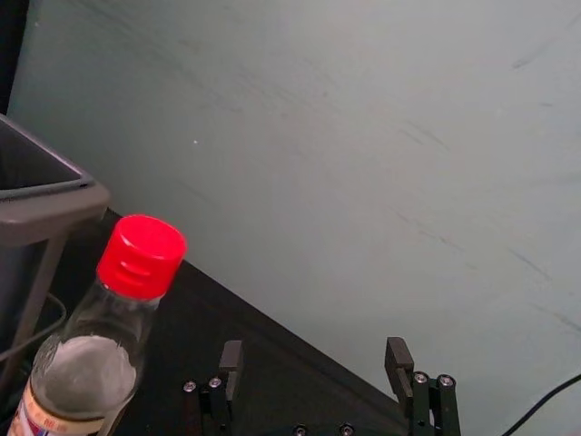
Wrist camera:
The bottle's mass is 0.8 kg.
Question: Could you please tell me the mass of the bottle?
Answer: The bottle's mass is 0.8 kg.

Question: Depth of the point at (251, 224) minus depth of the point at (512, 159)? No need to be exact.
Answer: 14cm

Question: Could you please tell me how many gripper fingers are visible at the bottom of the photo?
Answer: Two gripper fingers.

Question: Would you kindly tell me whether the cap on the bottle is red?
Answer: Yes, the bottle's cap is red.

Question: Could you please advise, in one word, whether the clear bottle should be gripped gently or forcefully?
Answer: Gently

Question: Which one is farther, camera-wise: the red-capped bottle at (91, 359) or the point at (451, 29)?
Answer: the point at (451, 29)

